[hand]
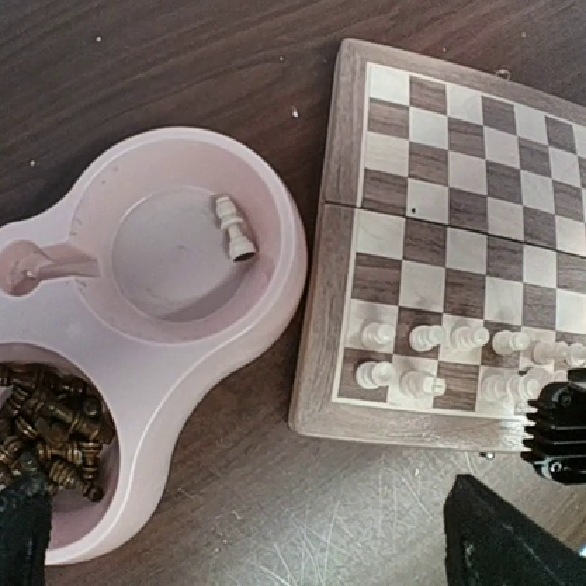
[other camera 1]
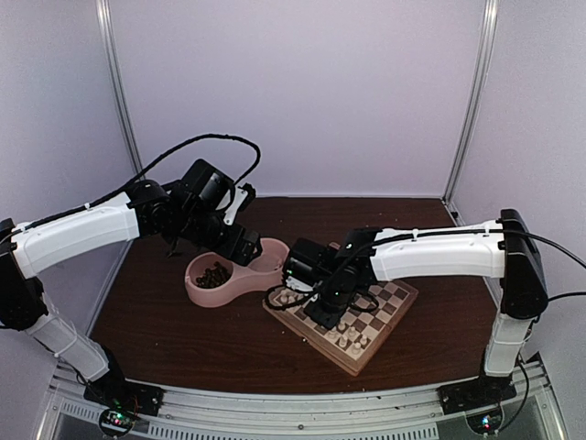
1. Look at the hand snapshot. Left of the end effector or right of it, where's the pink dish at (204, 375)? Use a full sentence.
The lateral correction needed for the pink dish at (204, 375) is to the left.
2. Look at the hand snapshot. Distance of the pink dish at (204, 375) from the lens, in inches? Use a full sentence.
The camera sees the pink dish at (204, 375) at a depth of 10.1 inches.
